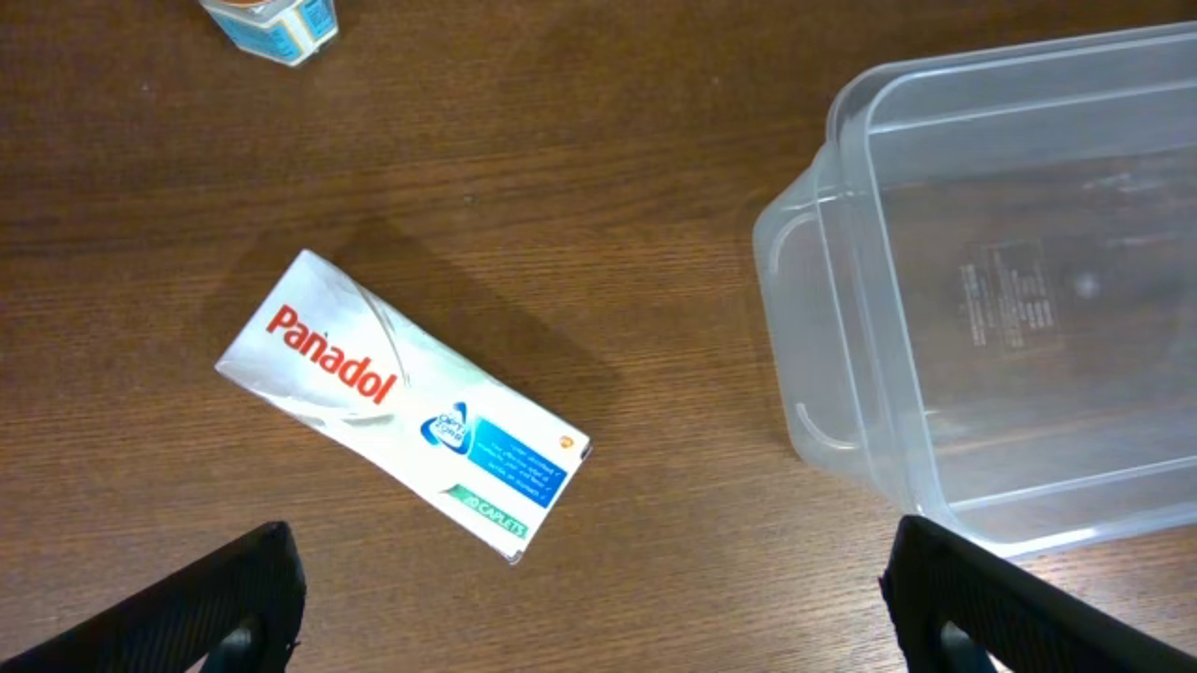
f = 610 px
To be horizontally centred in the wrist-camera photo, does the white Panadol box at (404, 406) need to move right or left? Right
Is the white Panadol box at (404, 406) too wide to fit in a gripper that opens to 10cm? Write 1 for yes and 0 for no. 0
